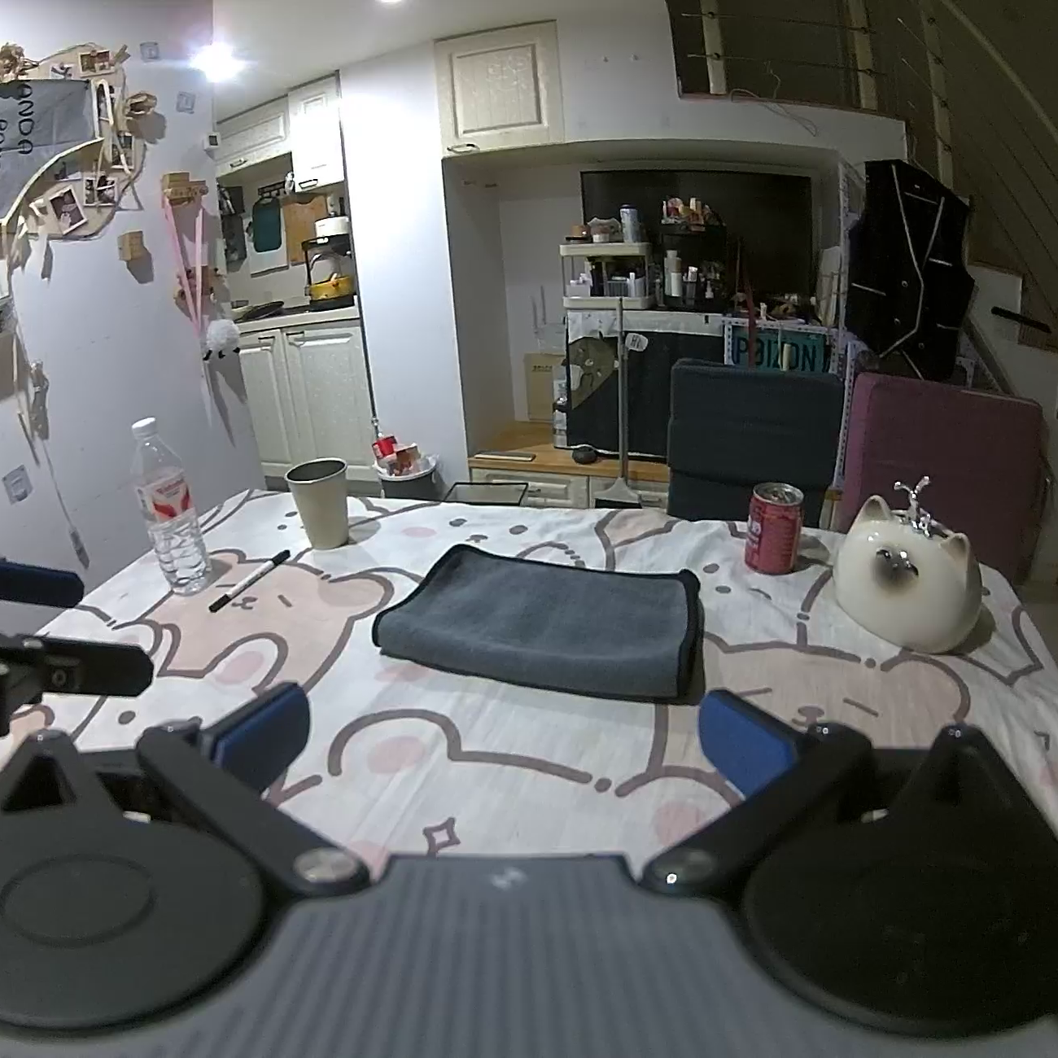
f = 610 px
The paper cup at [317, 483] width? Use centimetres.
Measured across, the paper cup at [317, 483] comes to 6.5 centimetres.

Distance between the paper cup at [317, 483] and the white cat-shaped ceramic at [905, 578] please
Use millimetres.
The paper cup at [317, 483] and the white cat-shaped ceramic at [905, 578] sit about 667 millimetres from each other.

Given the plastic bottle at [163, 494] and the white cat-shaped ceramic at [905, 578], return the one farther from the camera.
Out of the plastic bottle at [163, 494] and the white cat-shaped ceramic at [905, 578], the one further from the camera is the plastic bottle.

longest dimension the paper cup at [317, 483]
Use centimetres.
The longest measurement of the paper cup at [317, 483] is around 12.0 centimetres.

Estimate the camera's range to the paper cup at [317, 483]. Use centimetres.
The paper cup at [317, 483] sits 72.3 centimetres from the camera.

